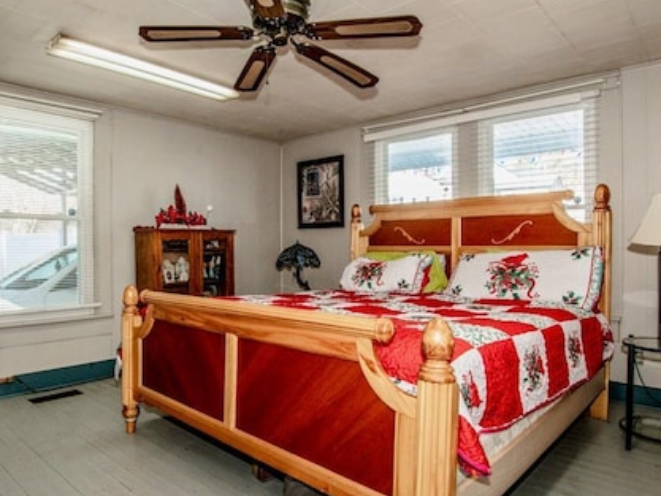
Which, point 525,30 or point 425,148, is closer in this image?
point 525,30

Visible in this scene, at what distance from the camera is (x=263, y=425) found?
208 cm

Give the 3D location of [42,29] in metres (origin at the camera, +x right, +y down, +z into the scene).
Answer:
(-1.66, -1.25, 2.78)

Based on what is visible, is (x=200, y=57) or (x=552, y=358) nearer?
(x=552, y=358)

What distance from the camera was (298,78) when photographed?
3.66 meters

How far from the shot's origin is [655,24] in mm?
3033

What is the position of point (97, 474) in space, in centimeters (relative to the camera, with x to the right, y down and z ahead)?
(-116, 113, 229)

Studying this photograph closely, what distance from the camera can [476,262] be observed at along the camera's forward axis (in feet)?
12.2

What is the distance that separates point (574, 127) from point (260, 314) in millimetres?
3033

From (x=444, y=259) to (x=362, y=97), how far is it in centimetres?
150

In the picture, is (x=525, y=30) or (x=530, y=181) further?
(x=530, y=181)

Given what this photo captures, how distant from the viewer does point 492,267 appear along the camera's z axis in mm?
3597

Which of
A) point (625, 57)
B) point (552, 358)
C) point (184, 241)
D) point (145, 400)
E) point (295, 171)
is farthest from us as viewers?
point (295, 171)

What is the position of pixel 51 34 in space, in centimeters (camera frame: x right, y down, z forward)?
(-164, -125, 284)

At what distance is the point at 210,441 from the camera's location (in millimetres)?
2738

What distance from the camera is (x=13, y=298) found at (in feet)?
12.0

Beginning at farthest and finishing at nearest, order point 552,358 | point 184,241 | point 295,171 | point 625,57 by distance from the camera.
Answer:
point 295,171, point 184,241, point 625,57, point 552,358

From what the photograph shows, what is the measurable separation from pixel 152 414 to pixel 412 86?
121 inches

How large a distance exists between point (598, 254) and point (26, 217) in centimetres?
417

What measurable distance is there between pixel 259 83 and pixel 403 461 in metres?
2.07

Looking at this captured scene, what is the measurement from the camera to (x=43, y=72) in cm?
342

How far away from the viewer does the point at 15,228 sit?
12.1ft

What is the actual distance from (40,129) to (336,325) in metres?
3.38
